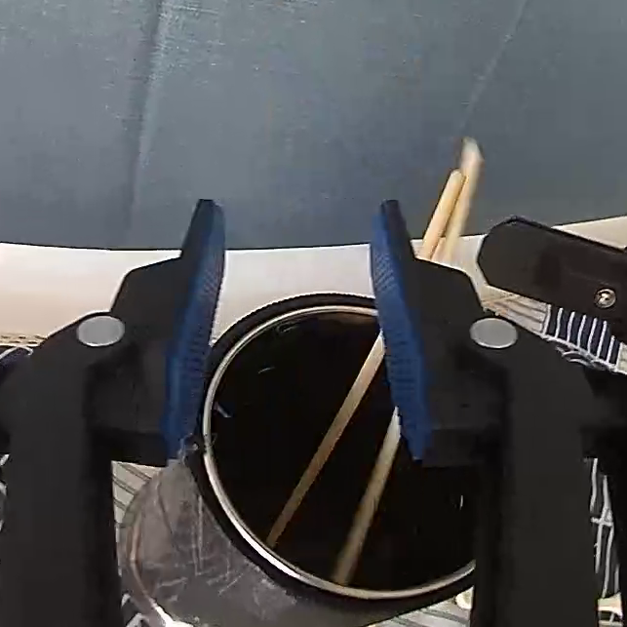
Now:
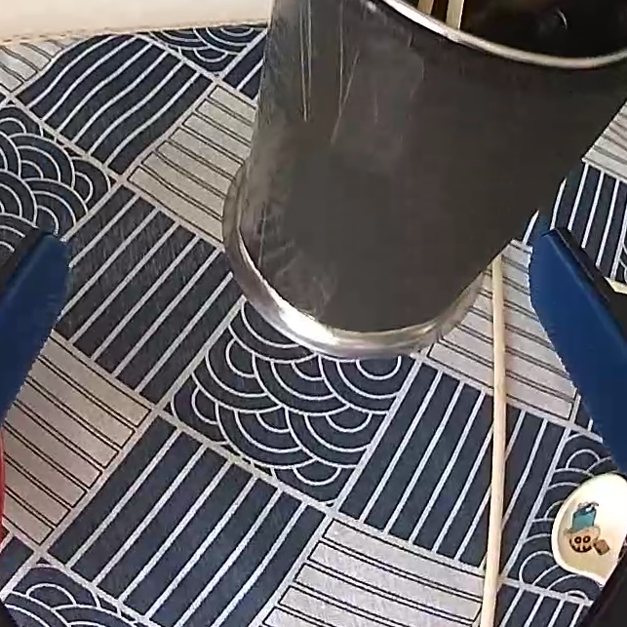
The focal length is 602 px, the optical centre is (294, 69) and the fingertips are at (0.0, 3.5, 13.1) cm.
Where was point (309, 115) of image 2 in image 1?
[198, 572]
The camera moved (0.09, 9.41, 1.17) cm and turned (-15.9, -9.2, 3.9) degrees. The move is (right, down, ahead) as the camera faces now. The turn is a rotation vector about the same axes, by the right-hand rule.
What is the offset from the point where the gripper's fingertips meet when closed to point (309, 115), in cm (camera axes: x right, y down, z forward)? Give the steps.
In image 1: (198, 572)
Lens distortion: too large to triangulate
Depth by eye ≈ 15.3 cm
Right of the camera = (x - centre x) * depth / focal length = (309 - 294) * 15.3 / 602 = 0.4 cm
Down from the camera = (y - centre y) * depth / focal length = (115 - 69) * 15.3 / 602 = 1.2 cm
From the fingertips = (right, down, depth) - fingertips = (0.4, 1.2, 15.3) - (0.0, 3.5, 13.1) = (0.4, -2.3, 2.2) cm
Between the fingers? no
